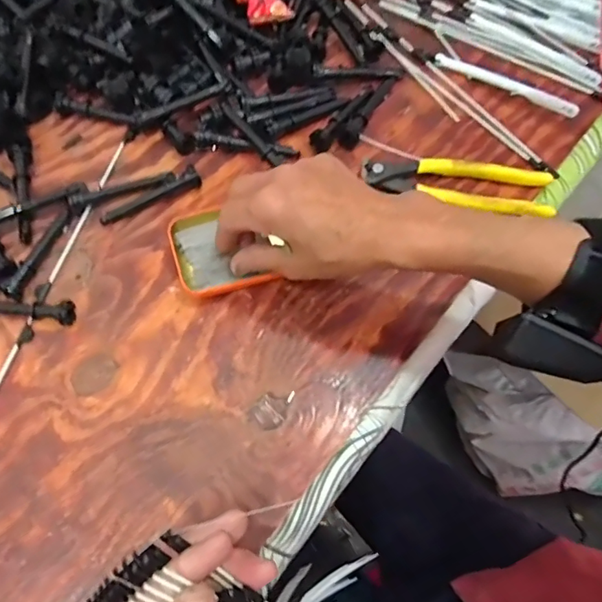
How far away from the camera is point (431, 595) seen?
1.583 ft

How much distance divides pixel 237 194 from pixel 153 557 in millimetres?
250

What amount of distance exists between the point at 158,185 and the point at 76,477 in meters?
0.263

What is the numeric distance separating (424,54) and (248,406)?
1.380 feet

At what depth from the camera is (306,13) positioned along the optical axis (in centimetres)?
58.0

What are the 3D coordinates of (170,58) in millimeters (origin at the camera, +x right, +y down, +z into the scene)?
(-130, -234, 498)

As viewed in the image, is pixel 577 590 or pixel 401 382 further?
pixel 577 590

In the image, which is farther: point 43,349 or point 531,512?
point 531,512

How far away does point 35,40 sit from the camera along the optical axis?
0.489m

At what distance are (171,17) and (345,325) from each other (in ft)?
1.133

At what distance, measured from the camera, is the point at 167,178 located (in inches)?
17.96

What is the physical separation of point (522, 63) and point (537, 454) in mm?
733

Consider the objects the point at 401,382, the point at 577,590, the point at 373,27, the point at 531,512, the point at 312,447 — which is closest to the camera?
the point at 312,447

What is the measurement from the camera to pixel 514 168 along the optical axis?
48.5 cm

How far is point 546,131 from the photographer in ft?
1.751

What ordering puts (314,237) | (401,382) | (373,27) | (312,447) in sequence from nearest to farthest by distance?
1. (314,237)
2. (312,447)
3. (401,382)
4. (373,27)

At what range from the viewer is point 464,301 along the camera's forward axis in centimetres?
45.4

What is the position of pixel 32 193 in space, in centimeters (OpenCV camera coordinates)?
(-24.7, -9.7, 43.9)

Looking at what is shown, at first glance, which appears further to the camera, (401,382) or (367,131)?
(367,131)

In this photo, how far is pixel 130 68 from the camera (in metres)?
0.492

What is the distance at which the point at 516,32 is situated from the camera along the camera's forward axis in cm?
58.5

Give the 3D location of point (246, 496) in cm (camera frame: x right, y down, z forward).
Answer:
(-3.9, 13.9, 33.7)

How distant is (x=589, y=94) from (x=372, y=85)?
0.707 ft
